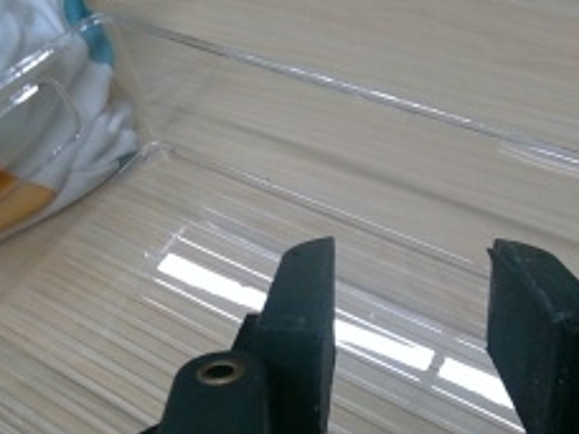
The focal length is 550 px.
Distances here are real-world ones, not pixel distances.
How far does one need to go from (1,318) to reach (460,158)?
0.23m

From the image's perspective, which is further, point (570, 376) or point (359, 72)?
point (359, 72)

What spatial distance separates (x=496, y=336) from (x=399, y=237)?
0.16 meters

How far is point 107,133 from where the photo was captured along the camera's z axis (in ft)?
0.98

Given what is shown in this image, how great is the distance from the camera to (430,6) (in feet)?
1.23

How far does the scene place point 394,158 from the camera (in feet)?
0.94

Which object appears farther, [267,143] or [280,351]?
[267,143]

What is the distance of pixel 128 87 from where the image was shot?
1.042 ft

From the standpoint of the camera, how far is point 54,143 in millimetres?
279

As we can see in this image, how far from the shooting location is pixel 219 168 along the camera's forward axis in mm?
302

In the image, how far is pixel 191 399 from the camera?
6.5 cm

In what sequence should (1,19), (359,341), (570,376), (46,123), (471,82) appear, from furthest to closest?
(471,82)
(46,123)
(1,19)
(359,341)
(570,376)

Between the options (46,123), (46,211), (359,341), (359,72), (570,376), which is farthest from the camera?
(359,72)

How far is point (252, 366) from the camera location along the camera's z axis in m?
0.07

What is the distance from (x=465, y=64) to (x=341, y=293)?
176 millimetres

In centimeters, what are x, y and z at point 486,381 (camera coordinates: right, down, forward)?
(7.6, 6.4, 20.3)

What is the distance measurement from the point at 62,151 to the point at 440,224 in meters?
0.18

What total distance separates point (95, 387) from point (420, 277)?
5.57 inches

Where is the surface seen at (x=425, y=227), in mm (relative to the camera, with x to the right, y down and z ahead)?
(64, 5, 255)

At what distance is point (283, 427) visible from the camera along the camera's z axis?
0.07 metres

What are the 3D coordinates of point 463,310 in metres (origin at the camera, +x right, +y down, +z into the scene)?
(0.073, 0.040, 0.224)

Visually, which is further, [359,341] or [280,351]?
[359,341]

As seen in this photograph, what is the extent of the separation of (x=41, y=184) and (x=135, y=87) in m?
0.08
